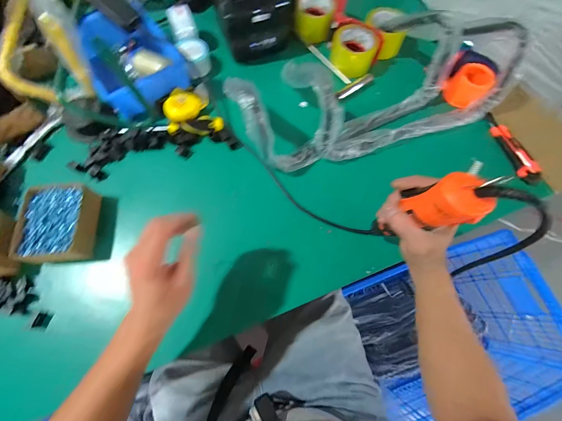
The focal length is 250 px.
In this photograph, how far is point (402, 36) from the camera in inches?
24.62

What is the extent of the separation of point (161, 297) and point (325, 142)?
1.234ft

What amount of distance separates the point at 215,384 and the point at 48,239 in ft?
1.31

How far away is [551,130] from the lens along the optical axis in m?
0.63

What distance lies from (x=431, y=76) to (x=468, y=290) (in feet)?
3.31

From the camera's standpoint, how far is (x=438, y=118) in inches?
21.51

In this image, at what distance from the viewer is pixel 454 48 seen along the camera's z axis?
50.5cm

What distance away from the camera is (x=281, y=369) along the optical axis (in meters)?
0.48

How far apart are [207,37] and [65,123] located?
38.2 cm

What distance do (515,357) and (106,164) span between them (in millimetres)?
1507

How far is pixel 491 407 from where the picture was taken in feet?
1.06

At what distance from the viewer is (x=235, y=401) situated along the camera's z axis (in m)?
0.46

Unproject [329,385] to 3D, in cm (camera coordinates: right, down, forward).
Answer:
(9.2, 33.4, 48.5)

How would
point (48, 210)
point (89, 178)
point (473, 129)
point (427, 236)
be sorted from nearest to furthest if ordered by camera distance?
point (427, 236) < point (48, 210) < point (89, 178) < point (473, 129)

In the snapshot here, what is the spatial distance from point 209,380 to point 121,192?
40.5 centimetres

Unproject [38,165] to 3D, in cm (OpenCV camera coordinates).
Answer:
(-49.5, -9.2, 51.9)

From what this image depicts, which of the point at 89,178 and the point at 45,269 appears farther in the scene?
the point at 89,178

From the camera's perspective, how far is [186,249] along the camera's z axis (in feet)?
1.01

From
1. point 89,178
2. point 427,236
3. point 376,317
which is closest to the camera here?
point 427,236

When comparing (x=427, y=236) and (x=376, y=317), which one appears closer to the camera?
(x=427, y=236)

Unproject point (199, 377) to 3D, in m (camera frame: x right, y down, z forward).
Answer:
(-0.155, 0.321, 0.487)

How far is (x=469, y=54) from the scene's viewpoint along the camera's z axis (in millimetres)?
585

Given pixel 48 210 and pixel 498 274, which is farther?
pixel 498 274
